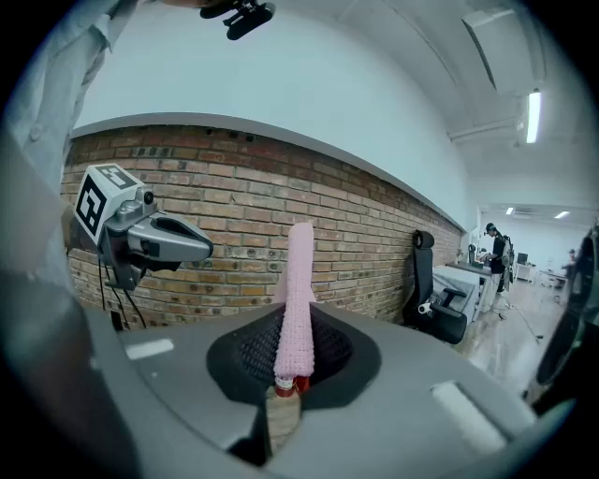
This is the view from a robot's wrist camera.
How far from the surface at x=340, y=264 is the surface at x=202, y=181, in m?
Approximately 0.836 m.
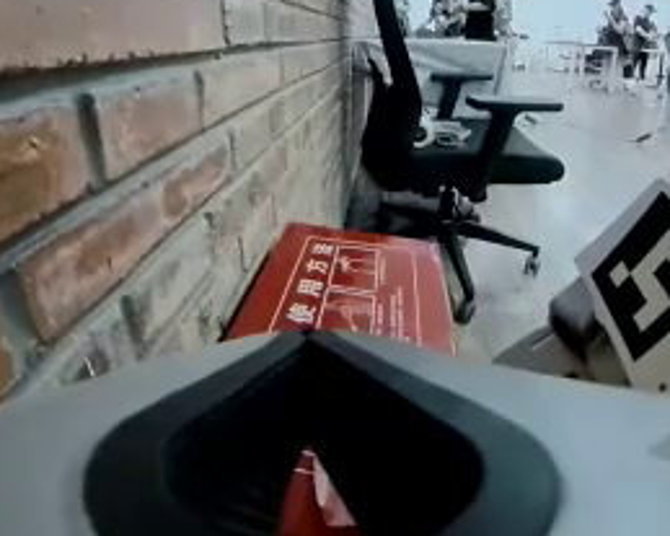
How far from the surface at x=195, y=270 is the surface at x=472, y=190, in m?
Approximately 0.982 m.
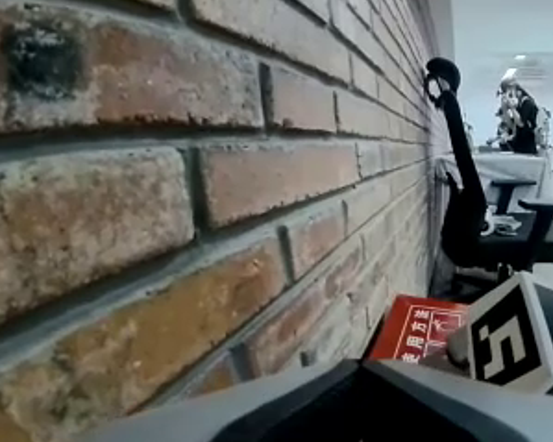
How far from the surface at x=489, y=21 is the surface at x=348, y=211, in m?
Approximately 4.386 m.
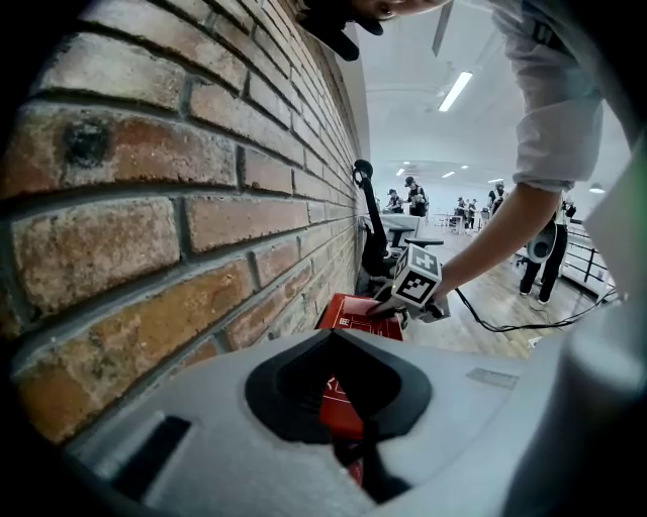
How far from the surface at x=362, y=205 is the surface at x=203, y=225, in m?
Approximately 1.800 m.
